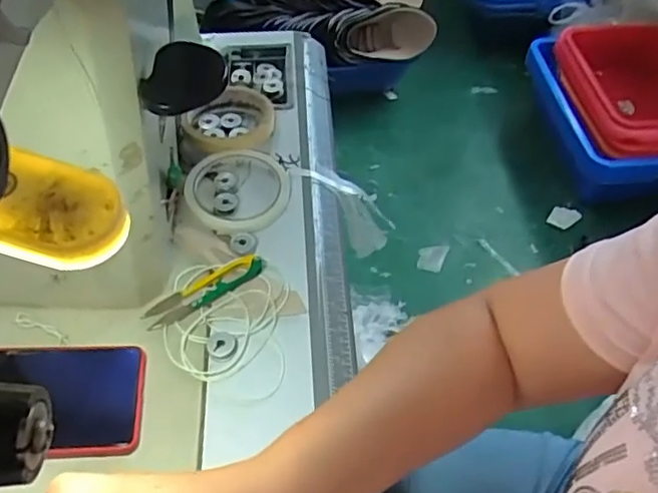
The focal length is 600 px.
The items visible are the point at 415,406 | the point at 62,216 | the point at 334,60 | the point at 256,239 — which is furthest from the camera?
the point at 334,60

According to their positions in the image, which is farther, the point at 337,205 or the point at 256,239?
the point at 337,205

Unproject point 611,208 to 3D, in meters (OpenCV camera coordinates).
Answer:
(0.655, -0.087, 1.397)

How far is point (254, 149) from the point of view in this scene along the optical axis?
58.5 centimetres

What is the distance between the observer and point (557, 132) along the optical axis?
60.21 inches

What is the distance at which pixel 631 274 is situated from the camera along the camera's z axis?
308 mm

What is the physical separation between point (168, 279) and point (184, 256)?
0.091 ft

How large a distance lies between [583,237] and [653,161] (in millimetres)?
232

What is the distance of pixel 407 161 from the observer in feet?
5.419

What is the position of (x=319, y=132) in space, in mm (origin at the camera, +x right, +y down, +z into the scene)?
(-10, -116, 612)

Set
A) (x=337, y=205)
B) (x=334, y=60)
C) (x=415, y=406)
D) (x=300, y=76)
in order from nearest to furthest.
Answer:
1. (x=415, y=406)
2. (x=337, y=205)
3. (x=300, y=76)
4. (x=334, y=60)

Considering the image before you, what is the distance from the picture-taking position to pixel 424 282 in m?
1.392

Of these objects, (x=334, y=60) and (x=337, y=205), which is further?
(x=334, y=60)

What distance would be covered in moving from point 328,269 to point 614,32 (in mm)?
1255

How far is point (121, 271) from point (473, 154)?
1.285m

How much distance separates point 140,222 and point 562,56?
52.54 inches

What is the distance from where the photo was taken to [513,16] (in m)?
1.825

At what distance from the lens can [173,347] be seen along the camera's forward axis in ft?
1.502

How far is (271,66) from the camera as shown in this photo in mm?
677

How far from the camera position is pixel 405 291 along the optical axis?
137.4cm

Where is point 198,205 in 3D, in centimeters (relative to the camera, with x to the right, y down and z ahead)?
(-11.7, -3.6, 53.6)

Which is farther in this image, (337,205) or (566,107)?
(566,107)

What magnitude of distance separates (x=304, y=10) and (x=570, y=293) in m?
1.420
